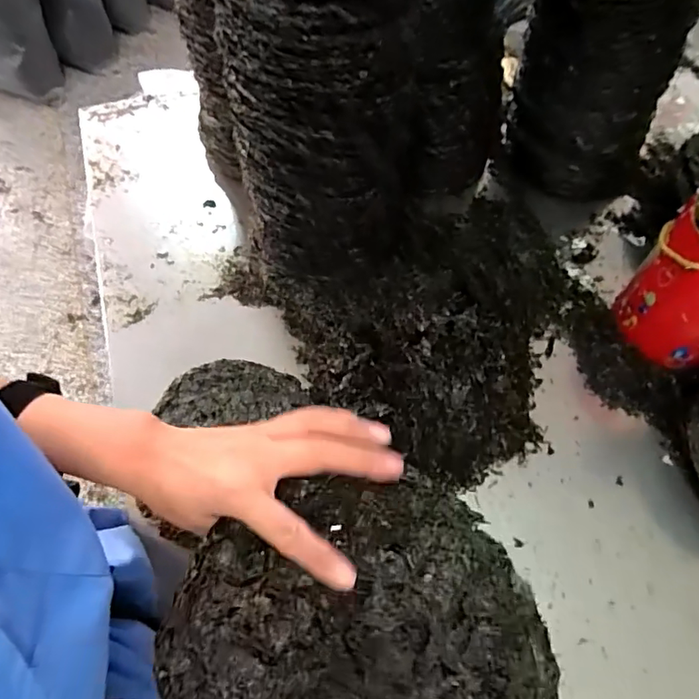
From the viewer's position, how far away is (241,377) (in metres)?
0.631

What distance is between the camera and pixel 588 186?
82.8cm

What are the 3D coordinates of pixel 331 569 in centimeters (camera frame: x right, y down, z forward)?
(-0.9, 11.8, 27.2)

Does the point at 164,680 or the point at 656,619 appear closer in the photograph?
the point at 164,680

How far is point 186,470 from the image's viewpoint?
0.302m

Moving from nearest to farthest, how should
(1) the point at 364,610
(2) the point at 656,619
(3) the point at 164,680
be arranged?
(3) the point at 164,680 → (1) the point at 364,610 → (2) the point at 656,619

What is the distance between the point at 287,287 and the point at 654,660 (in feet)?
2.015

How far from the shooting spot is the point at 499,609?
0.290 m

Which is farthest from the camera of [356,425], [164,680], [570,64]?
[570,64]

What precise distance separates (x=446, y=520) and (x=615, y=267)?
0.613 meters

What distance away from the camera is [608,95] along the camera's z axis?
69.5 centimetres

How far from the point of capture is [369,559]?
0.971 feet

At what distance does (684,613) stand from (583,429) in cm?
21.6

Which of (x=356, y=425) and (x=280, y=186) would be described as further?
(x=280, y=186)

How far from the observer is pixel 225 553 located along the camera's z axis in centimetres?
28.8

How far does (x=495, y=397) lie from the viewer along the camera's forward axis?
0.611m

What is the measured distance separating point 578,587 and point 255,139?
23.62 inches

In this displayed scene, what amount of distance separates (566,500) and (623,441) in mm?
112

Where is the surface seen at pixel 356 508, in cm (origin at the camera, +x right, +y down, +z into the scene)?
(0.5, 9.8, 31.6)

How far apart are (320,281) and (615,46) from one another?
18.47 inches

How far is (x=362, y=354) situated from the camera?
643 mm

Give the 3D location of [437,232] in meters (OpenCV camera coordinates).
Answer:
(0.138, -0.183, 0.806)

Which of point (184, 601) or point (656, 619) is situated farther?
point (656, 619)
